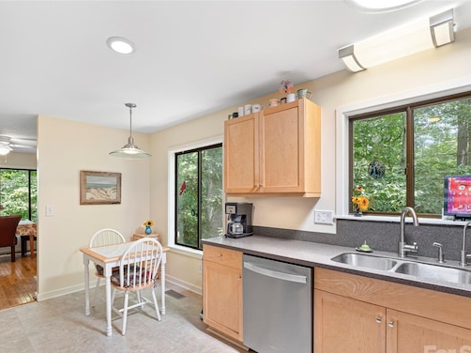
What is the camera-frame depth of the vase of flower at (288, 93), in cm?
231.1
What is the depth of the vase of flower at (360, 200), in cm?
213.3
